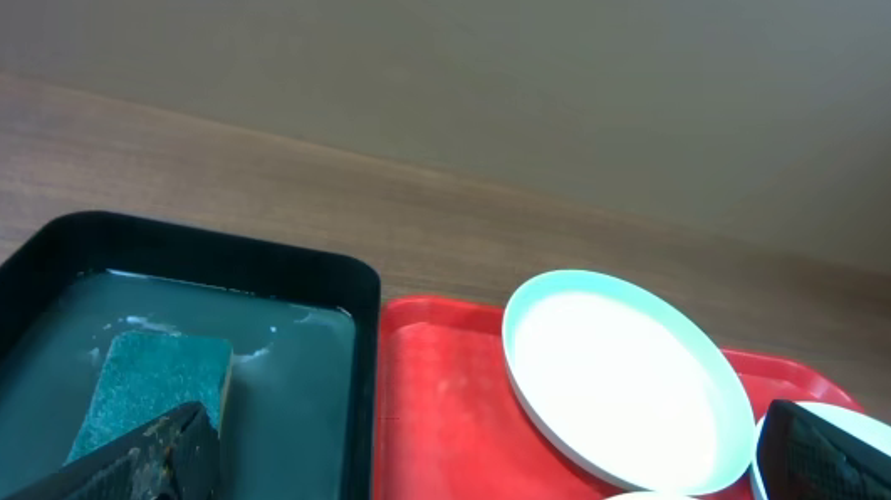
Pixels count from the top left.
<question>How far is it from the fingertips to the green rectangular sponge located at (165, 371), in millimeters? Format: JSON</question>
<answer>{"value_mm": 220}</answer>
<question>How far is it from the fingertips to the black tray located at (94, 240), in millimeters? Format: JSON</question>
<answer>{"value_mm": 325}</answer>
